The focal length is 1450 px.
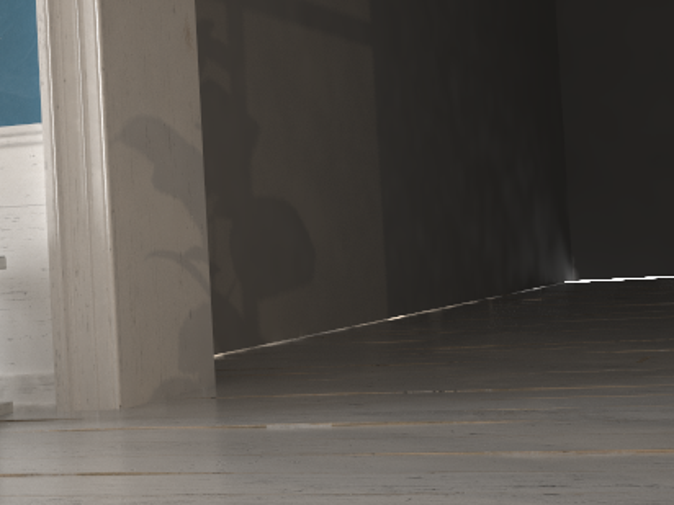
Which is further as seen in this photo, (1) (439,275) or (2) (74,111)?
(1) (439,275)

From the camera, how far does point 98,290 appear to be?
3.00 meters

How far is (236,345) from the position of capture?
447cm

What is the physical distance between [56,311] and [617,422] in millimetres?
1259

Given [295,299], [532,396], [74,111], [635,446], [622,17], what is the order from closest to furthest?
[635,446]
[532,396]
[74,111]
[295,299]
[622,17]

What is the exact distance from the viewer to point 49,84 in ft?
9.86

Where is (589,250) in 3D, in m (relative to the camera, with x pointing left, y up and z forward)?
(-1.53, 0.01, 8.69)

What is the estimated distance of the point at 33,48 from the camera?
10.1ft

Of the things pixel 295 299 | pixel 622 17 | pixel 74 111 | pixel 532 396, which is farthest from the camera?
pixel 622 17

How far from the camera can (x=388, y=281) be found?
574 cm

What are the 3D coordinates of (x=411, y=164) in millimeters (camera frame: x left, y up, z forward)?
(-314, 372, 6075)

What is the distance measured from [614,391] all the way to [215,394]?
906 millimetres

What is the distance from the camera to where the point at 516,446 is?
6.84ft

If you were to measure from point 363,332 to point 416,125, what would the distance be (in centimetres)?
146

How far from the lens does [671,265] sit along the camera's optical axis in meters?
8.51

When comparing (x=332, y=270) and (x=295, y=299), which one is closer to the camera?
(x=295, y=299)

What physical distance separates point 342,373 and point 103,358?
0.68 metres

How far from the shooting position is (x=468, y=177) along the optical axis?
6.83 meters

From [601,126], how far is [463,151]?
2130 mm

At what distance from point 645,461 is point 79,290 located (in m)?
1.46

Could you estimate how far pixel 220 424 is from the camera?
2590 mm

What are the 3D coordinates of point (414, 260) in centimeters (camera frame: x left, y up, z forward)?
(-33, -3, 605)
